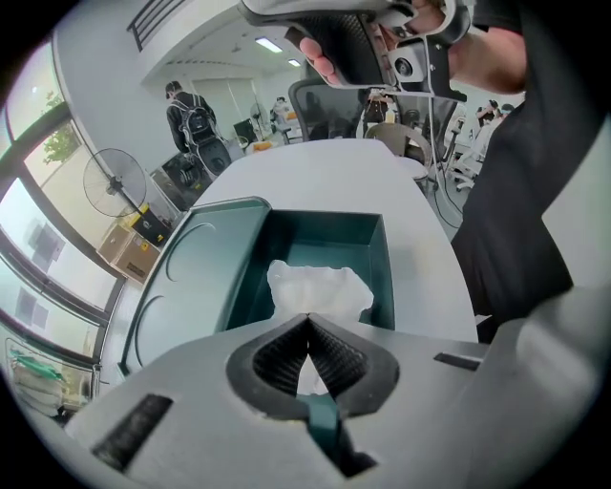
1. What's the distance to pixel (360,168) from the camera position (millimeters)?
The depth is 316 mm.
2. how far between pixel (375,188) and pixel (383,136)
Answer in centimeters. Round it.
Just about 115 cm.
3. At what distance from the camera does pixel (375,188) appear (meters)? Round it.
Somewhere near 0.26 m.
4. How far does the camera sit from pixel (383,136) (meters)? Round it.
Close to 0.95 m.
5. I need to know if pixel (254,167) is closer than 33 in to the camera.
Yes
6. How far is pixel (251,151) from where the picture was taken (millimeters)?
It's 3322 mm away.
